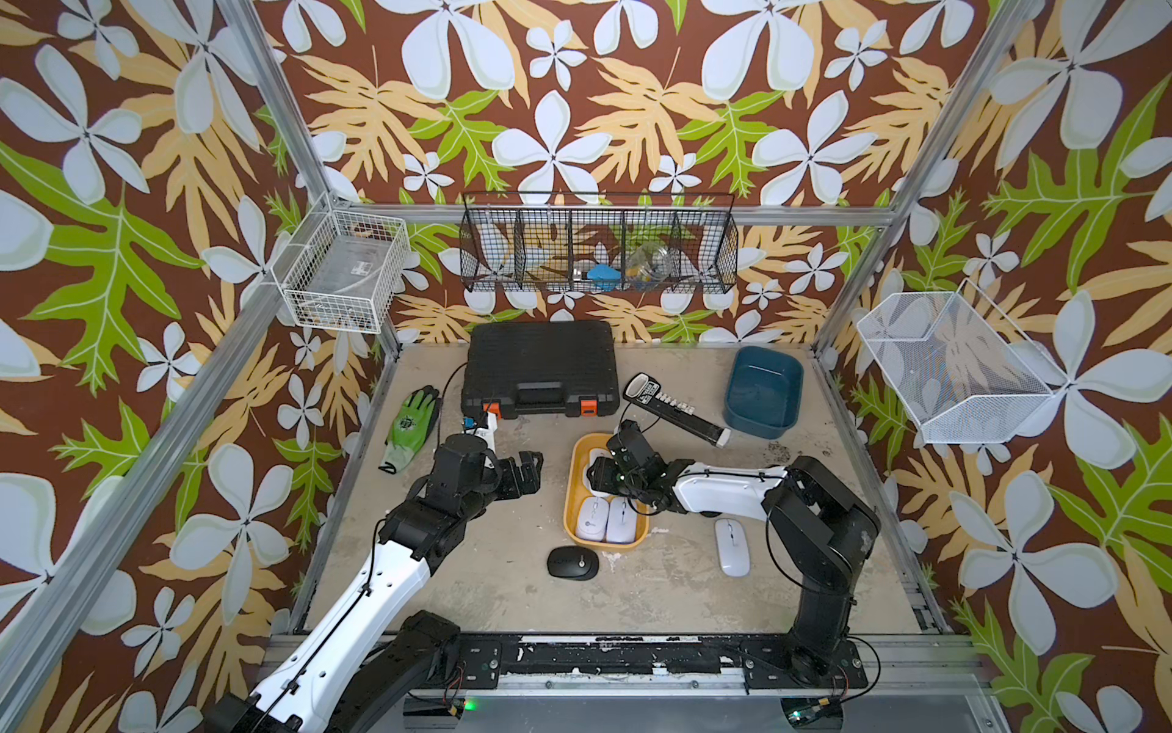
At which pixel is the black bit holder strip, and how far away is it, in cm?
(642, 388), 112.2 cm
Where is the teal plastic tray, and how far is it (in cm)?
(765, 384), 116.7 cm
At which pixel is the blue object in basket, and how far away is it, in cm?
(605, 277), 95.7 cm
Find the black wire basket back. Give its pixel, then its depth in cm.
(527, 243), 99.4 cm
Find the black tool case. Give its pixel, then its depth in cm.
(569, 367), 108.1 cm
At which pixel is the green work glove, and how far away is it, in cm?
(419, 413), 106.4 cm
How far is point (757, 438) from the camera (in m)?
1.04
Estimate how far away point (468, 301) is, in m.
1.16
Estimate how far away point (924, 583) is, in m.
0.89
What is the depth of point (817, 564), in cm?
49.4
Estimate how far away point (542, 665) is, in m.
0.77
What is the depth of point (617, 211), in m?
0.93
